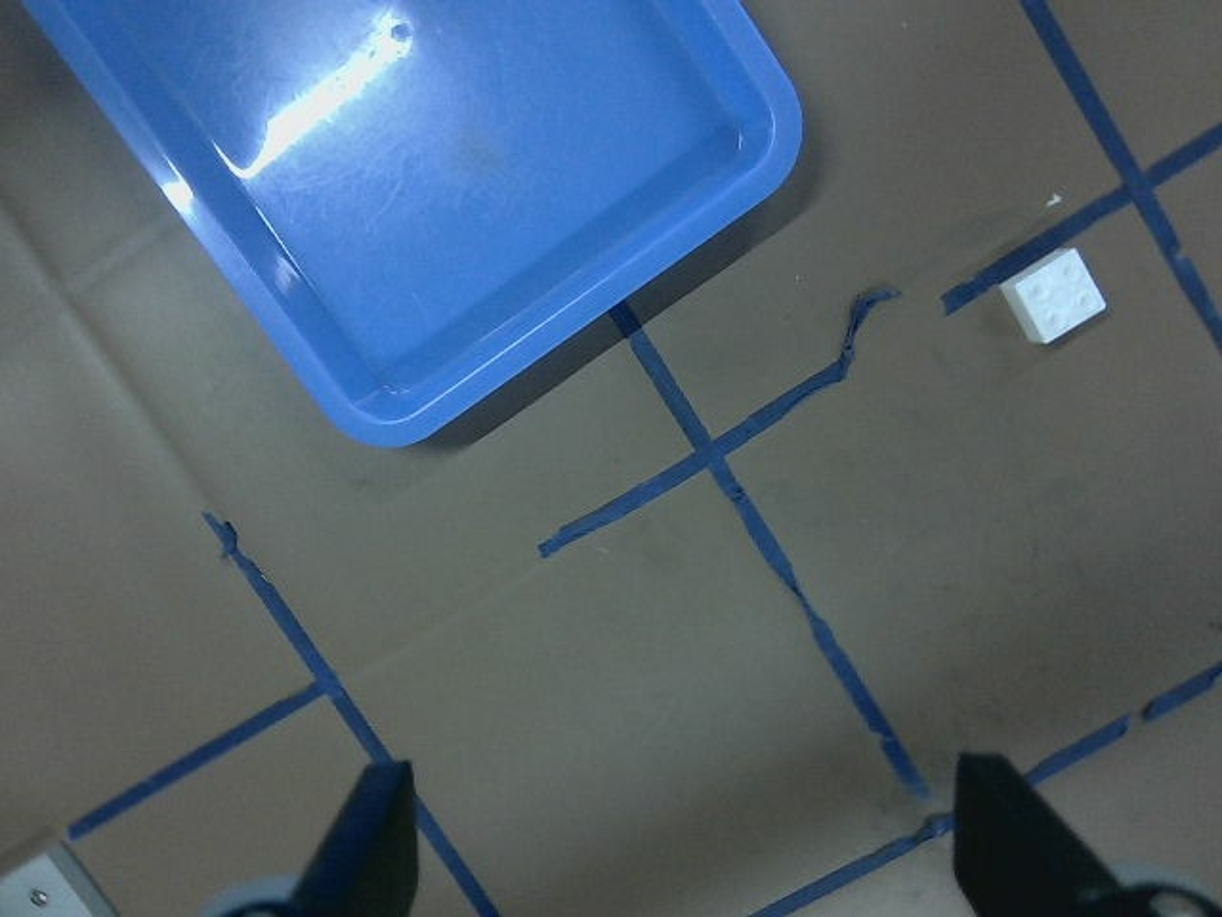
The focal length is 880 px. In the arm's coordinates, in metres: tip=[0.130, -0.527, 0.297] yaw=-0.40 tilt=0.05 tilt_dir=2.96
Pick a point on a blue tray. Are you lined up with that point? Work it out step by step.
Blue tray: pixel (426, 186)
Going straight down, the gripper lands at: (667, 511)
Offset right in the image ≈ -0.118 m
Offset up in the image ≈ 0.165 m
Image right, in the arm's axes = (cos(yaw), sin(yaw)) = (cos(-0.40), sin(-0.40)) = (0.921, -0.389)
Image up, in the arm's axes = (-sin(yaw), cos(yaw)) = (0.389, 0.921)
Move = offset right × image right + offset up × image up = -0.118 × (0.921, -0.389) + 0.165 × (0.389, 0.921) = (-0.044, 0.198) m
Target = tip + move = (0.130, -0.527) + (-0.044, 0.198) = (0.086, -0.329) m
Distance to move = √((-0.044)² + 0.198²) = 0.203 m
Lined up (within 0.02 m)? 0.203 ≥ 0.02, so no
